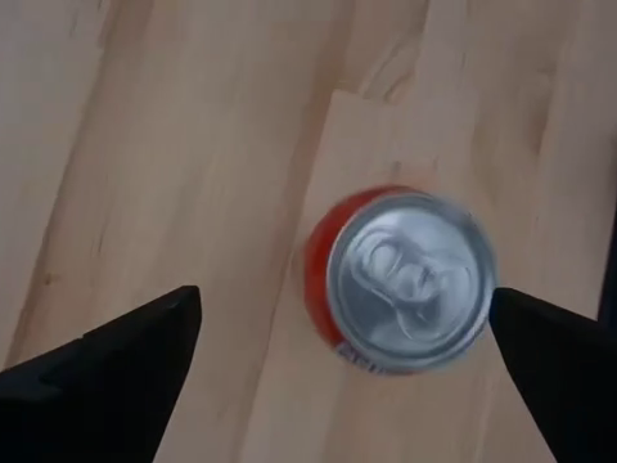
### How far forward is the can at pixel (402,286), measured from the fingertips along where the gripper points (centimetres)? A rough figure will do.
2 cm

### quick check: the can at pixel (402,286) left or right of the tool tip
right

